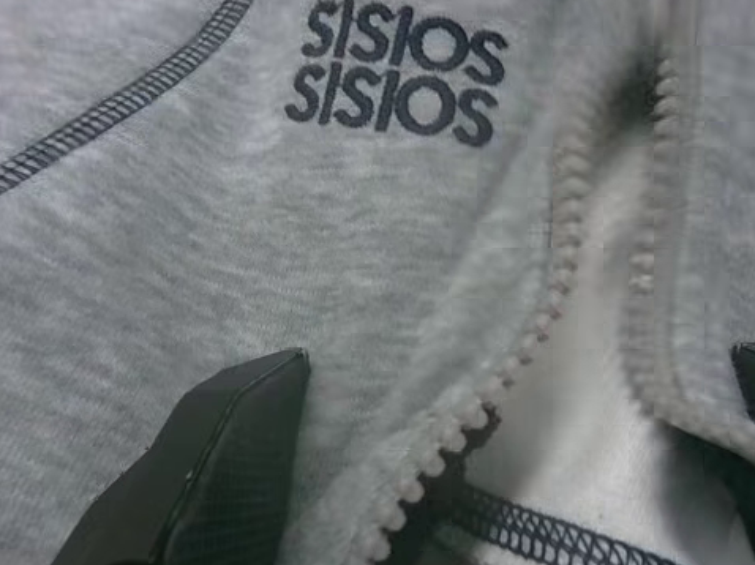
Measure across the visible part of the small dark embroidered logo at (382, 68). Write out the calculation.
Actual size: about 3.5 cm
Endpoints: (304, 54), (490, 88)
Size in pixels = sqrt((490 - 304)^2 + (88 - 54)^2) = 189 px
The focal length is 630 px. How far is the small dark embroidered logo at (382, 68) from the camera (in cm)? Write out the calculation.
Distance from the camera = focal length * actual size / size in pixels = 630 * 3.5 / 189 = 11.7 cm
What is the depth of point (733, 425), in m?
0.081
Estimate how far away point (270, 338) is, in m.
0.102
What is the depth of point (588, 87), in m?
0.103
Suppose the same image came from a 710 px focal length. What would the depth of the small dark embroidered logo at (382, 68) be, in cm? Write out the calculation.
Distance from the camera = focal length * actual size / size in pixels = 710 * 3.5 / 189 = 13.1 cm
